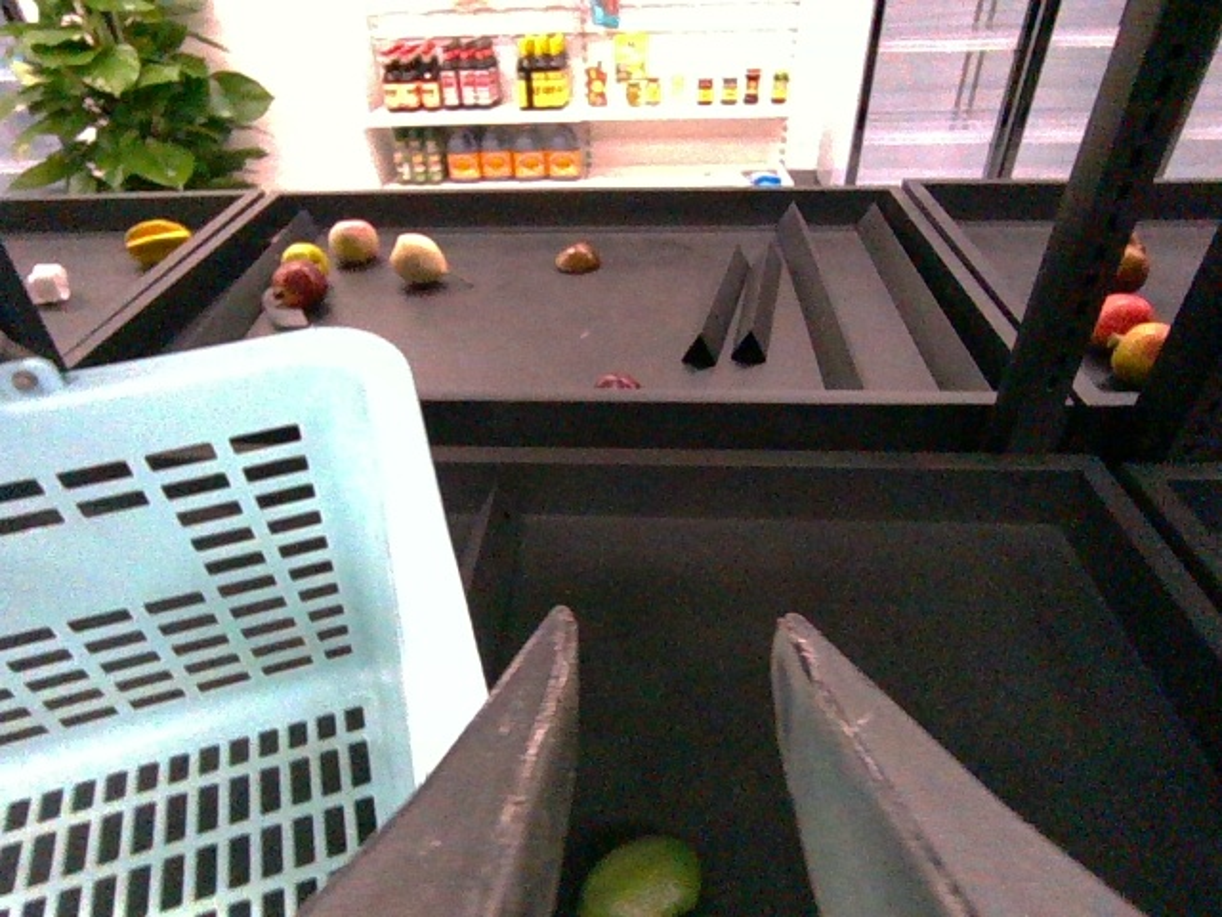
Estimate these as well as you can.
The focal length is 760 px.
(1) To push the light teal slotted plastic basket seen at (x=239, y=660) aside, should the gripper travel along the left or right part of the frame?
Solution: left
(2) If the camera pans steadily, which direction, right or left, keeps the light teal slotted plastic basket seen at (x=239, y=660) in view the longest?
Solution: left
